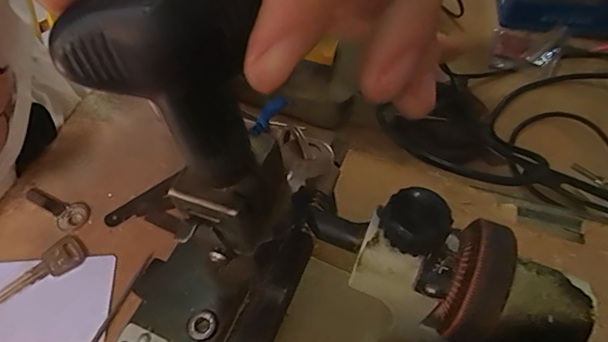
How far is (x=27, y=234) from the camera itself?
0.276 meters

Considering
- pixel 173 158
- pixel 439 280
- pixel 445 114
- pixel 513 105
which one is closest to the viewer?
pixel 439 280

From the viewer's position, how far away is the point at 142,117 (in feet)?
1.100

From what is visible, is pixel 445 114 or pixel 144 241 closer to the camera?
pixel 144 241

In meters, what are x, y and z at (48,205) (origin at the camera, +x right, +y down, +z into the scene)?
(-0.174, 0.023, 0.288)

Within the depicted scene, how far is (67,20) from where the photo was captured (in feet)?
0.288

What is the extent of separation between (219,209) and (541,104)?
1.763 feet

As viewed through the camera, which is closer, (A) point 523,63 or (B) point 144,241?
(B) point 144,241

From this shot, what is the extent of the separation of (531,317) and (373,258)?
4.6cm

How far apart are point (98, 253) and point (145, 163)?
0.235 ft

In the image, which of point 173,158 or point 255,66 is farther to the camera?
point 173,158

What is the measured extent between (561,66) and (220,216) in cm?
58.0

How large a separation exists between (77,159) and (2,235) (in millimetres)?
70

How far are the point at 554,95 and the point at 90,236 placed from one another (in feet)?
1.794

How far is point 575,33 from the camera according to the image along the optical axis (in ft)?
2.027

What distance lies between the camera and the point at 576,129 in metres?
0.515

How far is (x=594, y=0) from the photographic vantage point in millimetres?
610

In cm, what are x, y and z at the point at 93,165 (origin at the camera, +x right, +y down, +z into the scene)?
(-15.5, -0.4, 31.2)

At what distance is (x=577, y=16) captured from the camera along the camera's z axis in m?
0.597

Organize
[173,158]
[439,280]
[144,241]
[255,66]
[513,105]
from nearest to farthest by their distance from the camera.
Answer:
[255,66] → [439,280] → [144,241] → [173,158] → [513,105]

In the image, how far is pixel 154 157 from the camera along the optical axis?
12.38 inches

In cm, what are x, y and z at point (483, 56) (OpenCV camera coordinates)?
(22.7, -14.7, 57.5)

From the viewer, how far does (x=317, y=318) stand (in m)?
0.211
